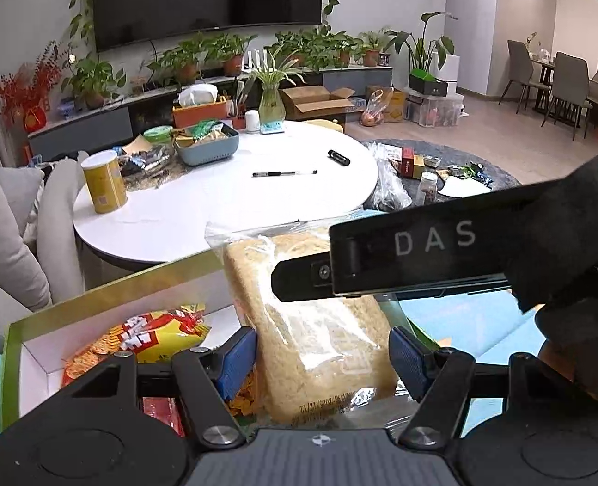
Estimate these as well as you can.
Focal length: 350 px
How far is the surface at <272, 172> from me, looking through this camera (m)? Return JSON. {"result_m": 0.782}
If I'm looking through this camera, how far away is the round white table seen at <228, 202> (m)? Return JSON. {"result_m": 0.679}
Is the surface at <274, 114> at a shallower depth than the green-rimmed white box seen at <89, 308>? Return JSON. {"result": false}
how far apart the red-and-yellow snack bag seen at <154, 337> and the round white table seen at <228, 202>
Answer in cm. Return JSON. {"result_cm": 49.5}
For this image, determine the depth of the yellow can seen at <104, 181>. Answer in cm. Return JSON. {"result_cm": 64.2}
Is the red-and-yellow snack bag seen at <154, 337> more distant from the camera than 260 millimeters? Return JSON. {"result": false}
